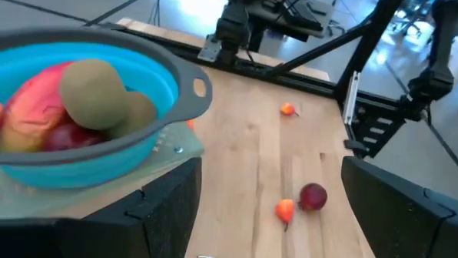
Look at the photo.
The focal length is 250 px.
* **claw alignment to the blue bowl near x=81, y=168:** 13.8 cm left / 4.2 cm down
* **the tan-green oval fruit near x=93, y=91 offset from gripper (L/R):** 13.0 cm left
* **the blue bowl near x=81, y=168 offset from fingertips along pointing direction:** 6.8 cm
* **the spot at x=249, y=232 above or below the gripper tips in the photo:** below
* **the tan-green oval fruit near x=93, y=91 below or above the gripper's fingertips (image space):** above
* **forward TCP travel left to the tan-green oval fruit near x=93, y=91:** 9.1 cm
